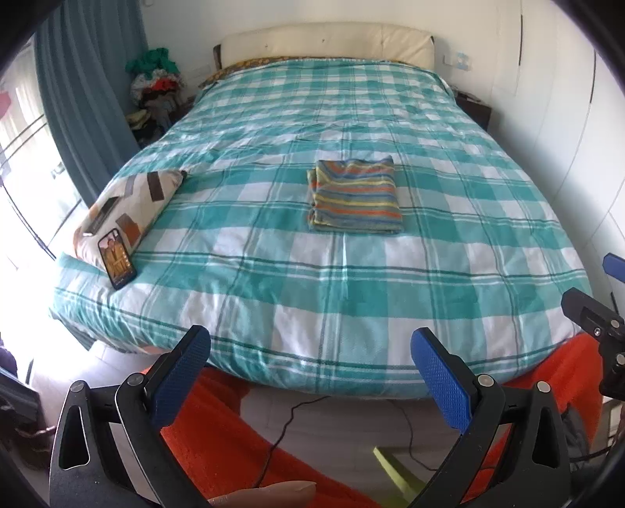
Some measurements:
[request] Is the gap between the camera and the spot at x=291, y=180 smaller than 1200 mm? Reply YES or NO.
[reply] YES
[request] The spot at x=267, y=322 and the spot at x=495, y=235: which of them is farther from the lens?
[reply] spot at x=495, y=235
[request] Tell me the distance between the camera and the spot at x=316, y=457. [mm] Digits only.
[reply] 562
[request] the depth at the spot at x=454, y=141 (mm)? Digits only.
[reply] 696
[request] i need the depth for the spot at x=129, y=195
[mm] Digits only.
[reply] 549
